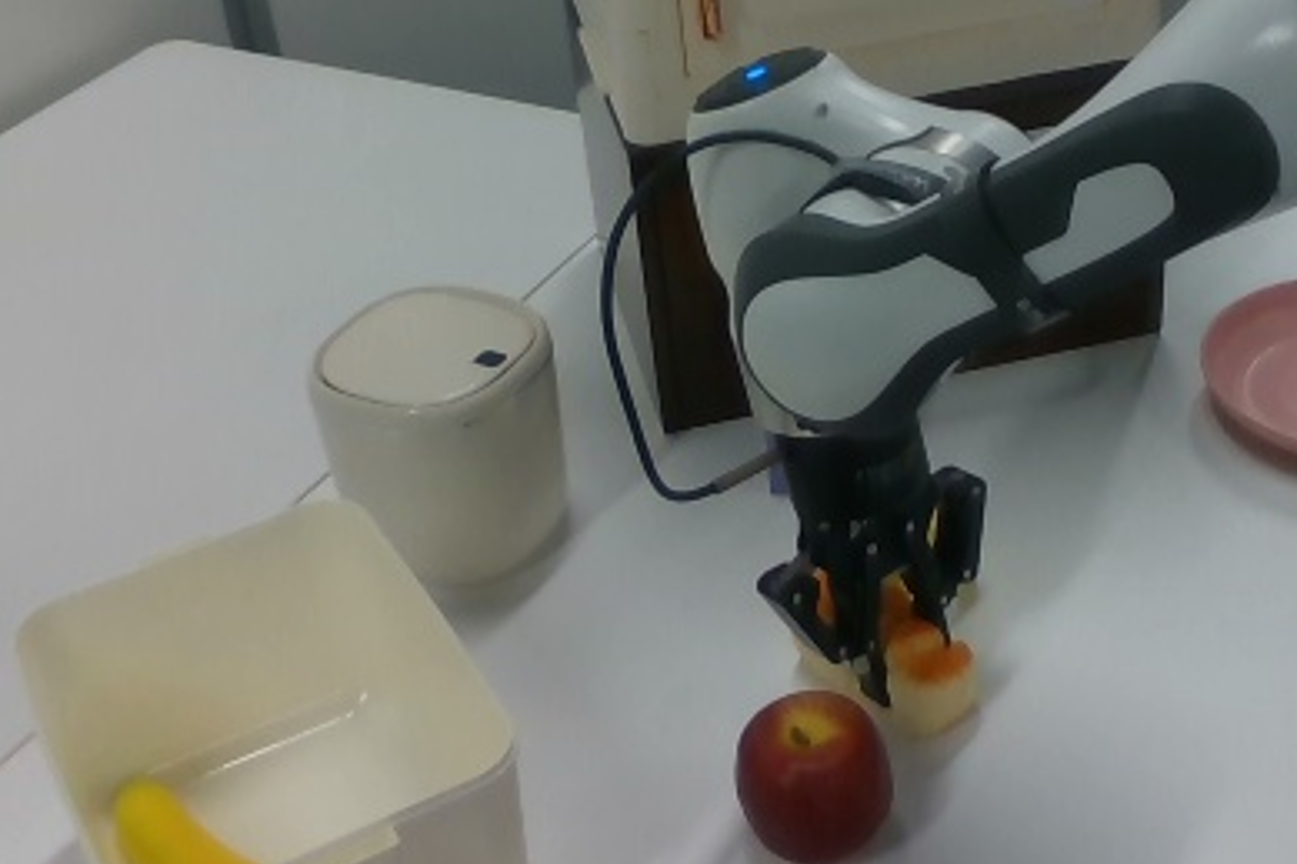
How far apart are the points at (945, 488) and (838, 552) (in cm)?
7.6
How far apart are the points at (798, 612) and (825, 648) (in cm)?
3.0
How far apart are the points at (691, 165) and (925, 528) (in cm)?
24.0
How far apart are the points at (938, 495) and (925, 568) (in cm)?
3.9
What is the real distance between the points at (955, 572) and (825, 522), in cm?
10.5
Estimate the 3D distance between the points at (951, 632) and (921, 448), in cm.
13.2
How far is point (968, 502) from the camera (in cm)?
107.8
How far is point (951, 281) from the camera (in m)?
0.80
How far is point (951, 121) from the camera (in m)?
0.91
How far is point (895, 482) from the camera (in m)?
1.01
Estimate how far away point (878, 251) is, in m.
0.81
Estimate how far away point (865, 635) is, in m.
1.06
